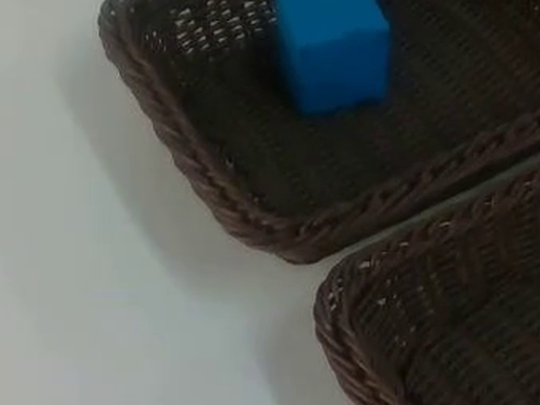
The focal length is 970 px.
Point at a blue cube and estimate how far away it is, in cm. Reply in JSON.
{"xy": [333, 26], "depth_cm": 50.7}
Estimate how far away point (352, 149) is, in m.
0.530
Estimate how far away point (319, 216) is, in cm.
43.8
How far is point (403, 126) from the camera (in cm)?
53.9
